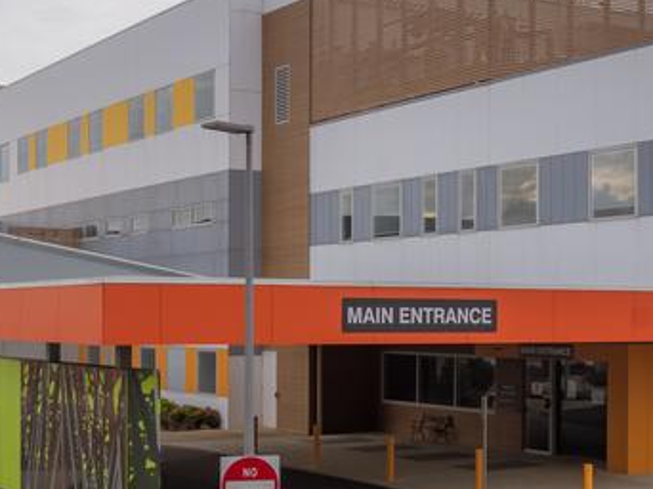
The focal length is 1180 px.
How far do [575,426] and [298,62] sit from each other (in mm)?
17116

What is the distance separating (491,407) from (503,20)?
11880 mm

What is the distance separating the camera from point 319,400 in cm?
3876

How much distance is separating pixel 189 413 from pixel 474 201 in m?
15.5

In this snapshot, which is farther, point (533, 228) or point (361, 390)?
point (361, 390)

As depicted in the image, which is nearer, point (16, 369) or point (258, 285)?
point (258, 285)

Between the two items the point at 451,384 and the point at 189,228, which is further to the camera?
the point at 189,228

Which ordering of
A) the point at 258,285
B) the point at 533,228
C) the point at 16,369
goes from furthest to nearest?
the point at 533,228 > the point at 16,369 > the point at 258,285

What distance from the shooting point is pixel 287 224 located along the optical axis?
1728 inches

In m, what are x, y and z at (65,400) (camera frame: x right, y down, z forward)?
(-4.90, 2.92, 22.06)

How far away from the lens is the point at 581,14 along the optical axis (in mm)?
37489

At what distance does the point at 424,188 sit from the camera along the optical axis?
37.0m

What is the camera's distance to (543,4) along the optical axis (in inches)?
1453

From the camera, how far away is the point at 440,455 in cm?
3567

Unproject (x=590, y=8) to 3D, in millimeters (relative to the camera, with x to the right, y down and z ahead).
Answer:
(8332, -7402, 37786)

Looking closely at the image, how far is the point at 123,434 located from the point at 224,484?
350 centimetres

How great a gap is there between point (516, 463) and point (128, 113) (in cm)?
2530

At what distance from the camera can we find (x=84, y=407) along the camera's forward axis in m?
21.2

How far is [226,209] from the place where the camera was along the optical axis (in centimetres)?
4414

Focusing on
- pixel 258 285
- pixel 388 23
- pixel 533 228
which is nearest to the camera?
pixel 258 285

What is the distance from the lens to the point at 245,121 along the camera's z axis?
145ft

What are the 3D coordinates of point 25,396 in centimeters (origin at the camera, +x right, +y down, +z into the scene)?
(-617, 311, 2410)

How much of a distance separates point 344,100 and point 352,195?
3.34 metres
